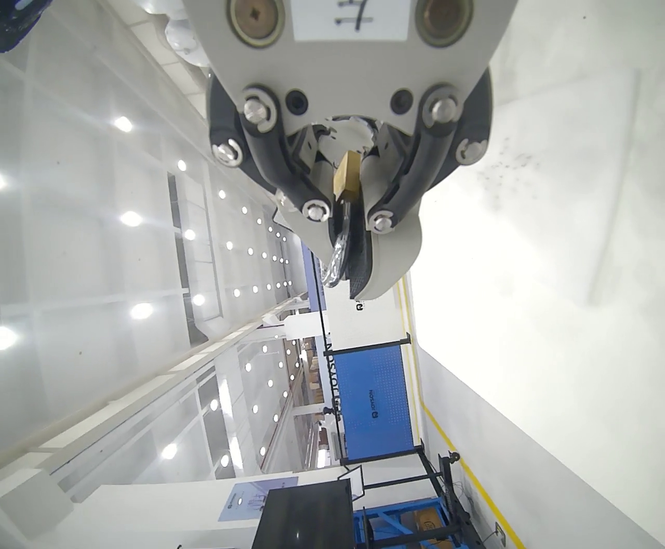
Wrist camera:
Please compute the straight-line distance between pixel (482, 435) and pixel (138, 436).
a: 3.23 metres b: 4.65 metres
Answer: b
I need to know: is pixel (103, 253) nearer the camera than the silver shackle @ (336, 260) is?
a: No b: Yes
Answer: a
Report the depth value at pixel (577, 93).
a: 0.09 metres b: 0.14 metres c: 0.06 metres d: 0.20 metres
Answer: d
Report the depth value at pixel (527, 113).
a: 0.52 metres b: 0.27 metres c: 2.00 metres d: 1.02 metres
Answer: b
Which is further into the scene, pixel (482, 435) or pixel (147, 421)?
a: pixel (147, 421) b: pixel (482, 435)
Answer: a
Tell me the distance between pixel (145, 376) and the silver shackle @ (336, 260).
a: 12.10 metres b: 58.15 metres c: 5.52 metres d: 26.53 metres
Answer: c
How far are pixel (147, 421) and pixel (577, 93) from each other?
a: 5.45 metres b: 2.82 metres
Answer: a
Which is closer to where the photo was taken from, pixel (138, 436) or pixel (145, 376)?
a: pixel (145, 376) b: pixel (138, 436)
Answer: b
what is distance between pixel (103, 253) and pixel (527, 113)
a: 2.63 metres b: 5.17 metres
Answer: b
